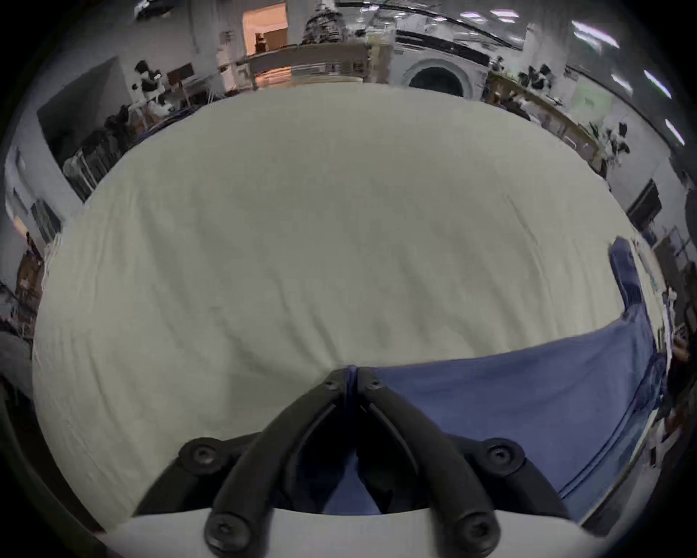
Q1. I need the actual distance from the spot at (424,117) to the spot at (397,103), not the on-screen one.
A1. Approx. 9.6 centimetres.

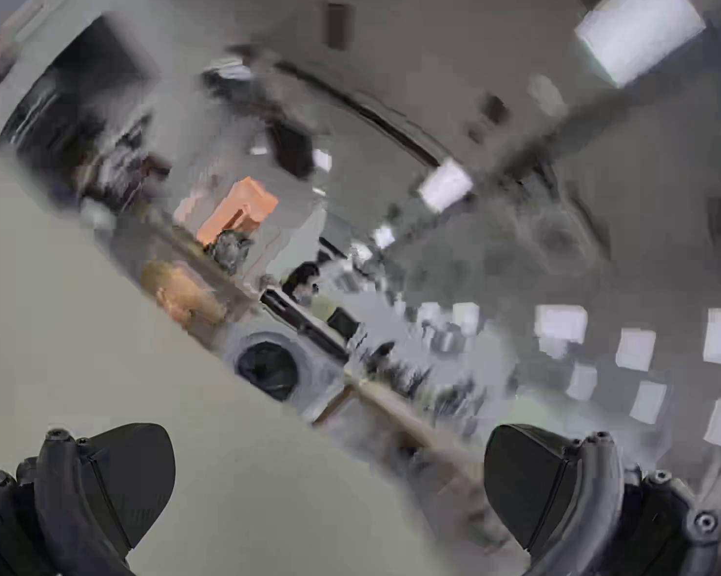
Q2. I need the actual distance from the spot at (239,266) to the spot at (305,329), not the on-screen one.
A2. Approx. 60.6 centimetres.

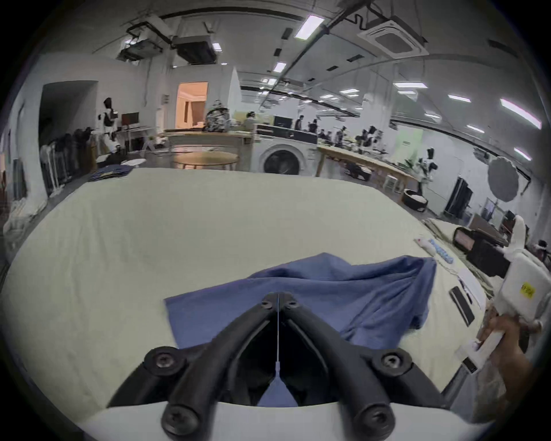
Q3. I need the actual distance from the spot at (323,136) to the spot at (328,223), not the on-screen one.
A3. Approx. 802.8 centimetres.

